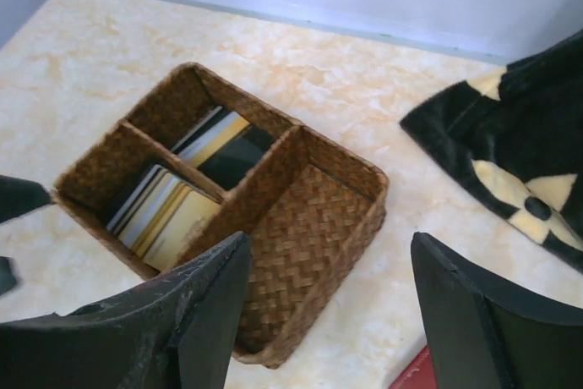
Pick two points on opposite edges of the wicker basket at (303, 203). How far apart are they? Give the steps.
Actual size ≈ 27.2 cm
Edges: (130, 112), (336, 288)
Apparent size = sqrt((336 - 130)^2 + (288 - 112)^2) = 271 px
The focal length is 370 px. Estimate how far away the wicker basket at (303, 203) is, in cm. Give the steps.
Depth = focal length * actual size / apparent size = 370 * 27.2 / 271 = 37.1 cm
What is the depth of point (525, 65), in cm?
35.5
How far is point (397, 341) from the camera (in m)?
0.333
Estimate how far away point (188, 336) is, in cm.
8.7
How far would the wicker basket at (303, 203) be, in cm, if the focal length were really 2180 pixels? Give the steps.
Depth = focal length * actual size / apparent size = 2180 * 27.2 / 271 = 218.8 cm
